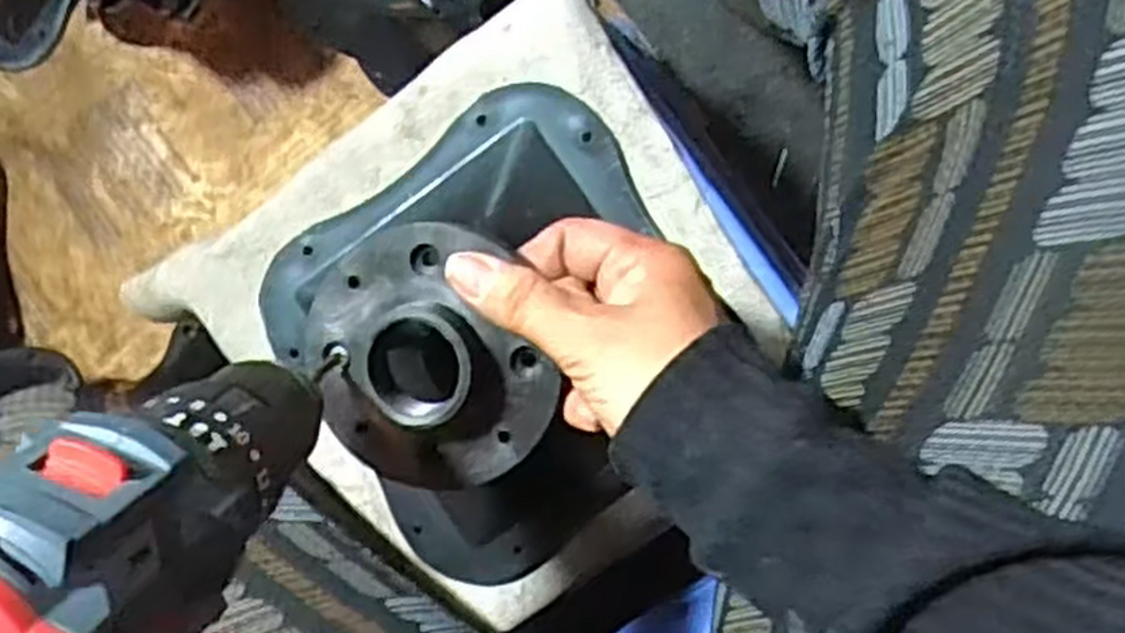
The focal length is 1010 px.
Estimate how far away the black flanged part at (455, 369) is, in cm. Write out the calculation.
Edges: (333, 435), (643, 200)
Real span: about 16.0 cm
Apparent span = sqrt((643 - 333)^2 + (435 - 200)^2) = 389 px
Depth = focal length * real span / apparent span = 1010 * 16.0 / 389 = 41.5 cm
